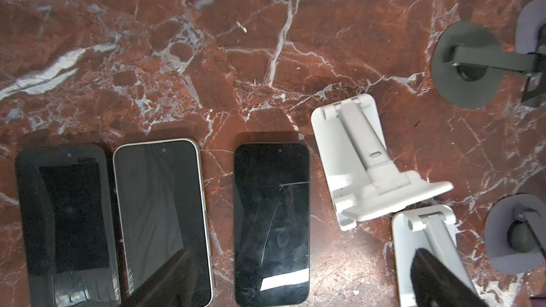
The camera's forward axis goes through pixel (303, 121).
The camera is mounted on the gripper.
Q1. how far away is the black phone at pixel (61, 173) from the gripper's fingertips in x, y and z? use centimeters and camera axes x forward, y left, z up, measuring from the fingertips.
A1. (11.2, 20.3, 1.0)

